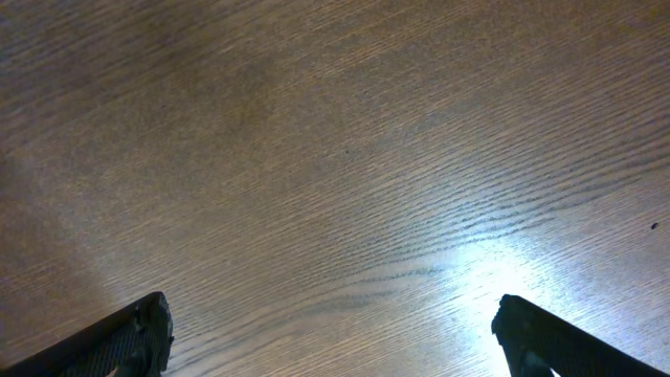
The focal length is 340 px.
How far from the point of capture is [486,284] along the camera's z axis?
216 mm

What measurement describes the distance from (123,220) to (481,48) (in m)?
0.22

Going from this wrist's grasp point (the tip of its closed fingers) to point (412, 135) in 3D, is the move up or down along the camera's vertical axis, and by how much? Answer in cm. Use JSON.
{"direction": "up", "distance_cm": 6.4}

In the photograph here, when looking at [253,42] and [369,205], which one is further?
[369,205]

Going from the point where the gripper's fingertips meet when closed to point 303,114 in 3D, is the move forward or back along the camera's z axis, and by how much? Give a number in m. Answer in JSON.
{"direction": "forward", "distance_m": 0.094}

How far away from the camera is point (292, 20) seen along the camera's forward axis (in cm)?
17.9

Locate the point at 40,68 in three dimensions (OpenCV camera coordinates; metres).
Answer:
(-0.152, -0.062, 0.176)

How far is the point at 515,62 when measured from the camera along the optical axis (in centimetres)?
19.0

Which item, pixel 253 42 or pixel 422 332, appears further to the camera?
pixel 422 332

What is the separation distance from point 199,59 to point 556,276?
0.25m

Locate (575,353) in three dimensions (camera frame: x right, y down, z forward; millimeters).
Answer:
(47, 32, 65)

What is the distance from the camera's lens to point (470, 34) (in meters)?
0.19

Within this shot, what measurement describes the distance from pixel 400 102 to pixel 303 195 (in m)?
0.08

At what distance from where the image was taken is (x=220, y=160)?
0.625 ft

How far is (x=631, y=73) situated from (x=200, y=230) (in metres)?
0.27

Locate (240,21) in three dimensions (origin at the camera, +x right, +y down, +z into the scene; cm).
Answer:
(-4.8, -8.7, 17.7)

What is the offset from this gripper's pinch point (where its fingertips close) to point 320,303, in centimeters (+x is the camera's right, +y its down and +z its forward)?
(-0.7, 3.7, 11.7)

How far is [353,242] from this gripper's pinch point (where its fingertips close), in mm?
111

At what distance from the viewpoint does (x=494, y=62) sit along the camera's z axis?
18.9 centimetres

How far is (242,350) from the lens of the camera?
0.704ft

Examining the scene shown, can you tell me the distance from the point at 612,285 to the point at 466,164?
134mm

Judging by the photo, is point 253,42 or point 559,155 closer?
point 253,42

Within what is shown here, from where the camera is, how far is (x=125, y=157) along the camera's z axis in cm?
18.7

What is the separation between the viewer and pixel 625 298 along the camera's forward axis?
224mm
